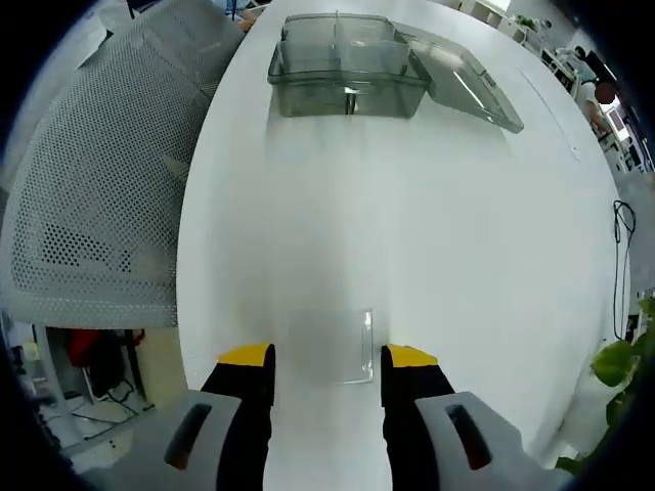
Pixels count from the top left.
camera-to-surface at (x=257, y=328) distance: 12.4 cm
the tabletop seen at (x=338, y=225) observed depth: 13.4 cm
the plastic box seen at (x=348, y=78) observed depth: 10.6 cm
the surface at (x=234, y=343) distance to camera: 12.2 cm
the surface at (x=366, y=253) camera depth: 13.1 cm
